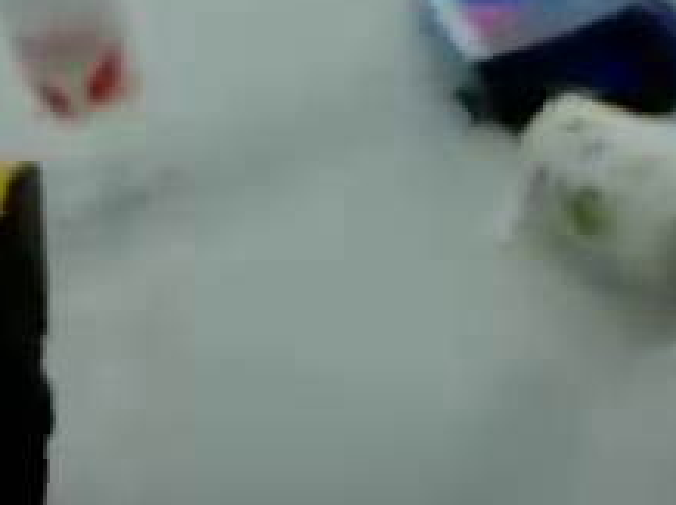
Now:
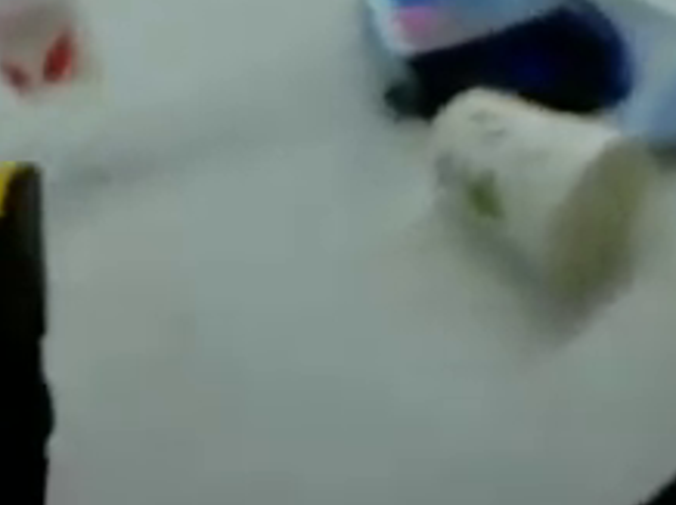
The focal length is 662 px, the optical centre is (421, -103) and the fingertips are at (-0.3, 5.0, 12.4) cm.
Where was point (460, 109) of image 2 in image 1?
[551, 119]
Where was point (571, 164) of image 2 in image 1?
out of view
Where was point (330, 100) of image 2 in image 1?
[390, 104]
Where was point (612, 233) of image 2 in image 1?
out of view
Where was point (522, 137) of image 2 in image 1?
[624, 148]
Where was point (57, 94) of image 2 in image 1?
[103, 113]
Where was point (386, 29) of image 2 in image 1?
[456, 30]
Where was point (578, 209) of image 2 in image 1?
out of view
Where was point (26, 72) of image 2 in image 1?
[69, 94]
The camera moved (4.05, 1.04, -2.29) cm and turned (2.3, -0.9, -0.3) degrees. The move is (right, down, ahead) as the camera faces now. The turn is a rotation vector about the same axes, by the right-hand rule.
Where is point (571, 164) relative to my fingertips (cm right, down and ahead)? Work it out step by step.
Match in image 1: out of view, so can't triangulate
Estimated depth ~ 22.7 cm
Right of the camera ~ 5.6 cm
Down from the camera ~ 9.9 cm
From the fingertips = (right, down, depth) - fingertips = (5.6, 9.9, 22.7) - (-0.3, 5.0, 12.4) = (5.9, 4.9, 10.3) cm
Between the fingers? no
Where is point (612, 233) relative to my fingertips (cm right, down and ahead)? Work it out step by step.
Match in image 1: out of view, so can't triangulate
Estimated depth ~ 25.2 cm
Right of the camera ~ 8.3 cm
Down from the camera ~ 14.6 cm
From the fingertips = (right, down, depth) - fingertips = (8.3, 14.6, 25.2) - (-0.3, 5.0, 12.4) = (8.6, 9.6, 12.8) cm
Between the fingers? no
